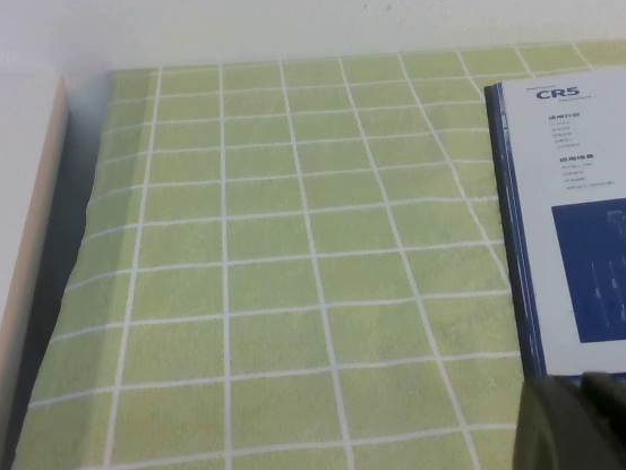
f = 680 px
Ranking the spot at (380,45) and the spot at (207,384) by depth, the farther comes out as the spot at (380,45).
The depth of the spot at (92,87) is 61 centimetres.
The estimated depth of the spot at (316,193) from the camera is 45 centimetres.
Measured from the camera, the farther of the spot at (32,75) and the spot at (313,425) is the spot at (32,75).
